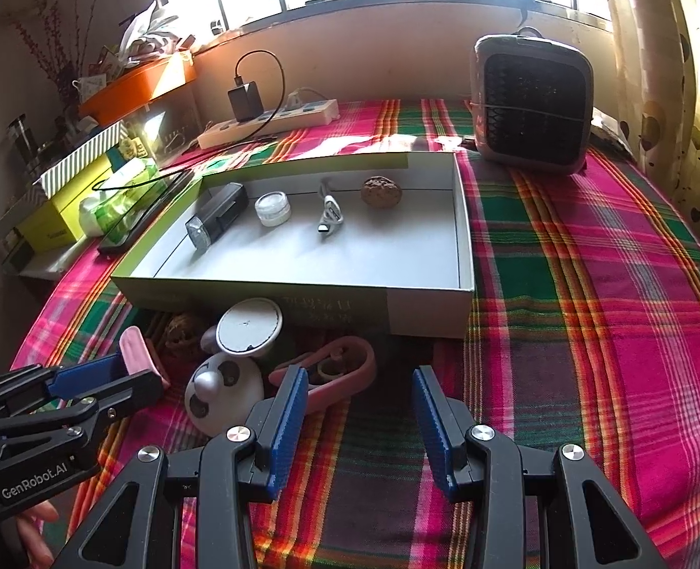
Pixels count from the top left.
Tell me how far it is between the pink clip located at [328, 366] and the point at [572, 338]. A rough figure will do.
128 millimetres
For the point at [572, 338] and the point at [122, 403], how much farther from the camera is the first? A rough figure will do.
24 millimetres
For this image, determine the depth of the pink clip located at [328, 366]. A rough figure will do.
137 millimetres
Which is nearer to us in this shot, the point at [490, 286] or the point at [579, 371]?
The point at [579, 371]
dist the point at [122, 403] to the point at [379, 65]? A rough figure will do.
609 millimetres
